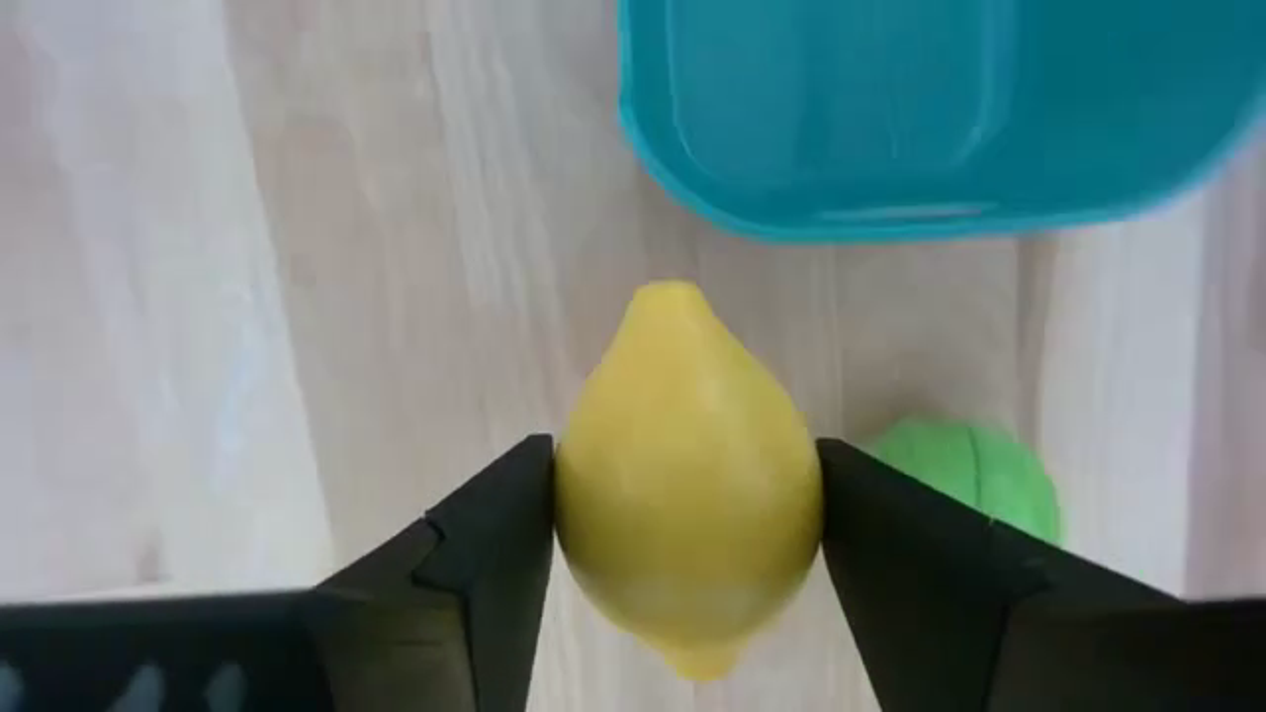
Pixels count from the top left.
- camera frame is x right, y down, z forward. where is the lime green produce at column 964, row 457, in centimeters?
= (7.2, 2.1, 14.0)
